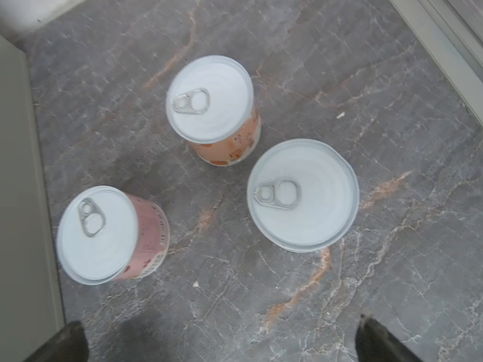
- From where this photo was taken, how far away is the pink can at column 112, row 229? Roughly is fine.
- 9 inches
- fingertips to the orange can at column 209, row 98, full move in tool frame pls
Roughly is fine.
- Left 0 inches, then up 2 inches, then forward 7 inches
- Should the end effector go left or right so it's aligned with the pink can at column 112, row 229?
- Left
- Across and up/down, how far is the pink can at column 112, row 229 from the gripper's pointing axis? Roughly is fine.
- Left 3 inches, then down 2 inches
